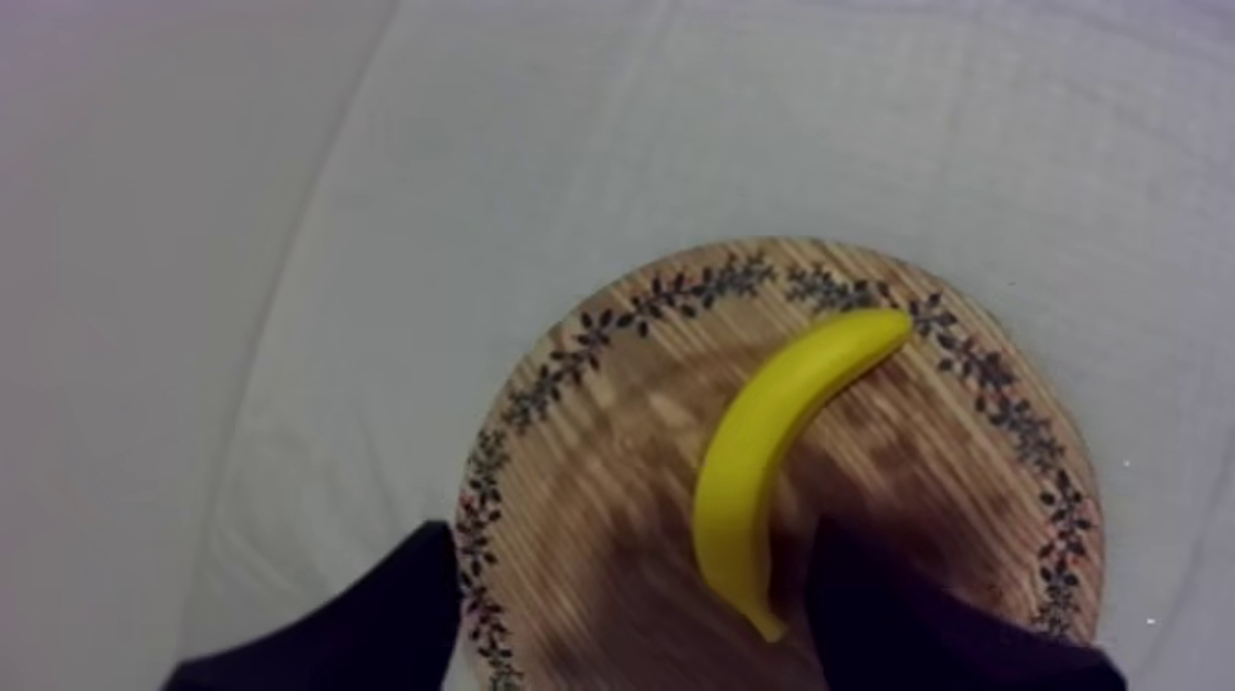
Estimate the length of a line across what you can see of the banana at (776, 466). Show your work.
Real size ≈ 14.1 cm
Endpoints: (722, 597), (840, 314)
Size in pixels = √((840 - 722)² + (597 - 314)²) = 307 px
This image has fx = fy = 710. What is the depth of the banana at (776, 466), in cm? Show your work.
Depth = focal length · real size / size in pixels = 710 · 14.1 / 307 = 32.6 cm
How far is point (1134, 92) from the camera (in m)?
0.279
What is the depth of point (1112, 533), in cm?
26.5
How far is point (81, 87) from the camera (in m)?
0.278
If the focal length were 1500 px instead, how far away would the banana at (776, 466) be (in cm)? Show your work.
Depth = focal length · real size / size in pixels = 1500 · 14.1 / 307 = 68.9 cm
